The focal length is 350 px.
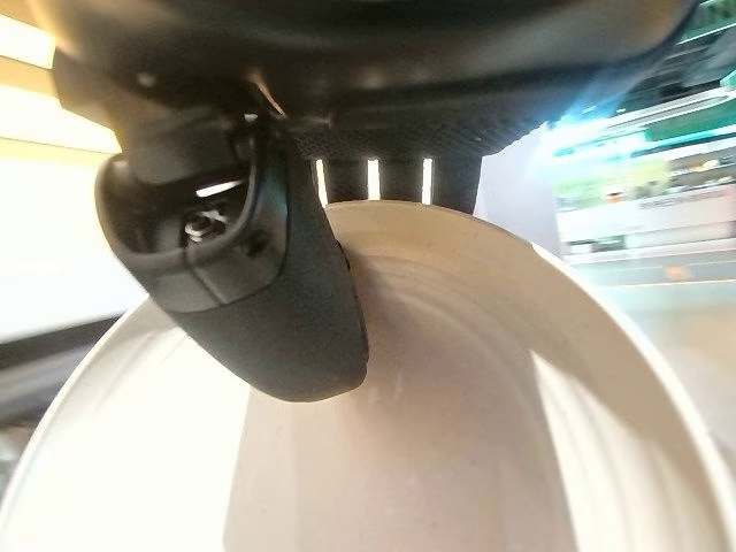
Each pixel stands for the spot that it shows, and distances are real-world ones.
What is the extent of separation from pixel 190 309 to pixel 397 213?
2.26 inches

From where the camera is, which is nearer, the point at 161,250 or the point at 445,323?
the point at 161,250

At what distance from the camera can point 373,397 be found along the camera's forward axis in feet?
0.370

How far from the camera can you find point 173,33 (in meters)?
0.044

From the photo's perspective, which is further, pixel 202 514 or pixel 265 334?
pixel 202 514

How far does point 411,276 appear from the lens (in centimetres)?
10.5

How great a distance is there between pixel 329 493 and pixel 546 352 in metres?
0.080

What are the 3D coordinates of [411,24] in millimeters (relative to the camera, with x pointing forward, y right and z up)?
(42, 5, 32)

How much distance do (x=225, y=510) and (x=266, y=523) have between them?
0.015 m

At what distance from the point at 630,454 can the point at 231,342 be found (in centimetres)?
8.7

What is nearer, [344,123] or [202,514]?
[344,123]

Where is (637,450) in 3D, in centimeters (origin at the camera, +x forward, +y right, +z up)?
(7.1, 5.6, -3.3)

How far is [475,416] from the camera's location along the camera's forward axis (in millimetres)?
99

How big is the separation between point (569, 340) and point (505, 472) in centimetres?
3.9

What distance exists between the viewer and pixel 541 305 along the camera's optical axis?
0.085 meters

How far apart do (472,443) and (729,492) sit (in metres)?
0.053

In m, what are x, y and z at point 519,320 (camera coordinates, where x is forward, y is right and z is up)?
(0.090, 0.039, -0.008)

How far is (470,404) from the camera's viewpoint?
10.0cm

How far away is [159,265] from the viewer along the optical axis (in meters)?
0.060

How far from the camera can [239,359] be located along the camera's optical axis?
7.8cm

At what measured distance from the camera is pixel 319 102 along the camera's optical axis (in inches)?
2.26
